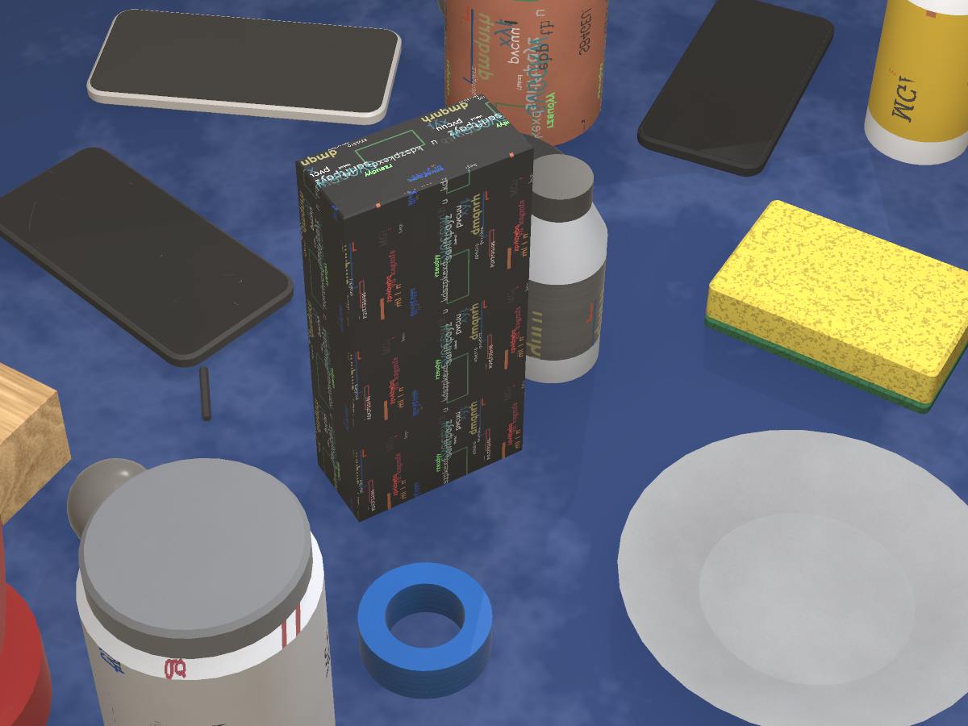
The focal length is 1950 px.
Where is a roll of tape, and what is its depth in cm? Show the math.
Position in the image: (426, 663)
Edges: (424, 562), (424, 698)
Size in the image = 698 - 562 = 136 px
Physical size: about 5.7 cm
Depth = focal length * physical size / size in the image = 1950 * 5.7 / 136 = 81.7 cm
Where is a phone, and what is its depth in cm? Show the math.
Position in the image: (246, 67)
Edges: (98, 54), (394, 78)
Size in the image = sqrt((394 - 98)^2 + (78 - 54)^2) = 297 px
Physical size: about 16.0 cm
Depth = focal length * physical size / size in the image = 1950 * 16.0 / 297 = 105.1 cm
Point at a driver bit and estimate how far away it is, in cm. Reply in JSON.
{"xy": [205, 394], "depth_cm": 88.3}
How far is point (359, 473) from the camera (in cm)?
81.3
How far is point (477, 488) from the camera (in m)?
0.850
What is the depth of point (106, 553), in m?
0.647
